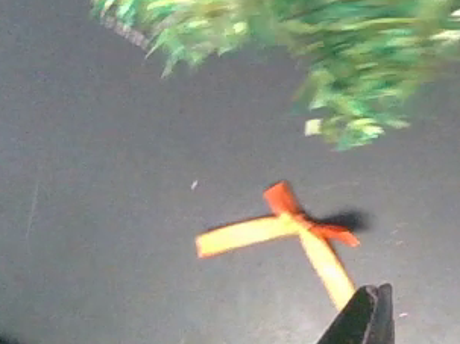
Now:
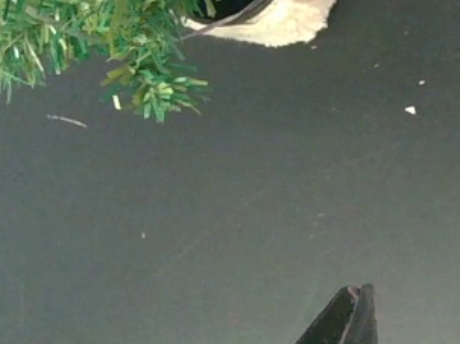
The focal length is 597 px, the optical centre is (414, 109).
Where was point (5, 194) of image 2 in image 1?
[31, 82]
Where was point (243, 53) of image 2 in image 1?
hidden
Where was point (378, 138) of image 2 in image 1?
out of view
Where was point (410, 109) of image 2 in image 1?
out of view
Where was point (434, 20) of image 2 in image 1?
out of view
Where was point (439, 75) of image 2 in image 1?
out of view
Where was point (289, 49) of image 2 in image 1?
hidden
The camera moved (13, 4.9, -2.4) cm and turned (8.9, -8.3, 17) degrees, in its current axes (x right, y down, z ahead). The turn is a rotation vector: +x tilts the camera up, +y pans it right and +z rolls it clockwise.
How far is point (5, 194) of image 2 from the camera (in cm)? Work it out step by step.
Match in image 1: (31, 82)
Lens distortion: too large to triangulate
Depth by eye ≈ 45.8 cm
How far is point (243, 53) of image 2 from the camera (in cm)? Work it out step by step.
Match in image 1: hidden, so can't triangulate
Depth by eye ≈ 40.4 cm
